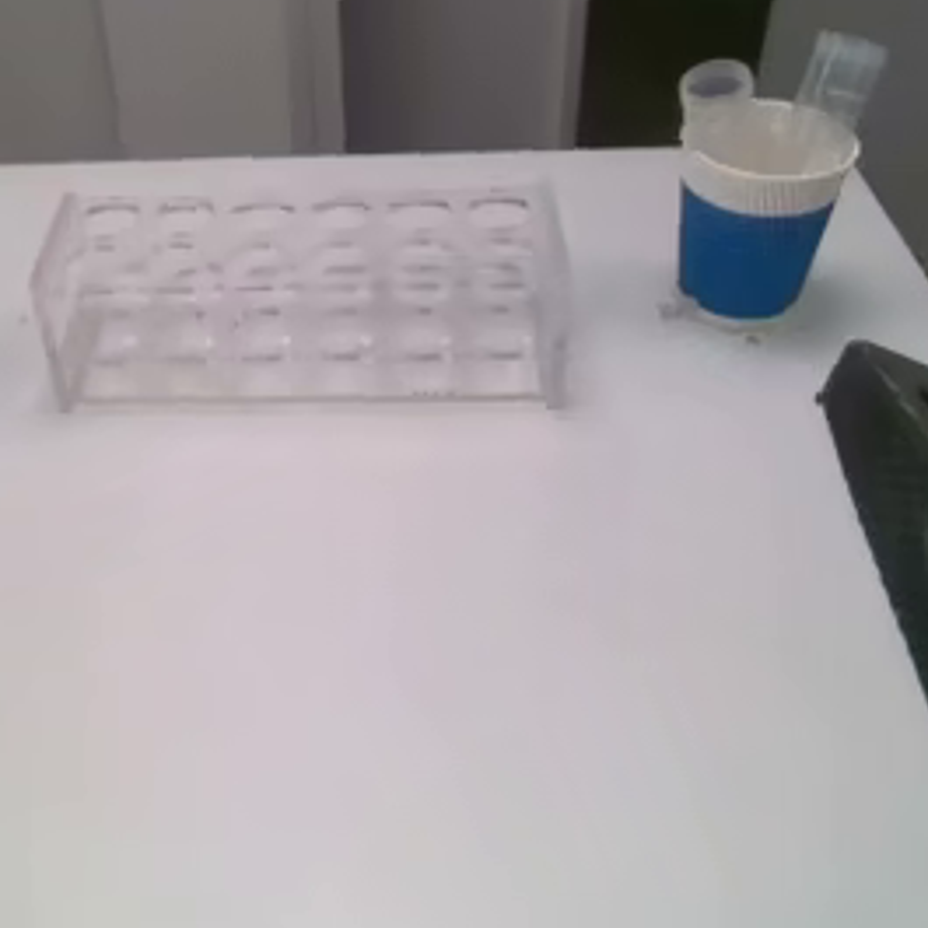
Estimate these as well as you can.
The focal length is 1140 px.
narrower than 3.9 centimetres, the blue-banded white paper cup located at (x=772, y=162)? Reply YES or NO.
NO
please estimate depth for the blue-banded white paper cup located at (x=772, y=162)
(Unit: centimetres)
The blue-banded white paper cup located at (x=772, y=162) sits 50 centimetres from the camera.
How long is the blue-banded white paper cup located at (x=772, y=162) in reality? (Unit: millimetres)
The estimated length of the blue-banded white paper cup located at (x=772, y=162) is 102 millimetres.
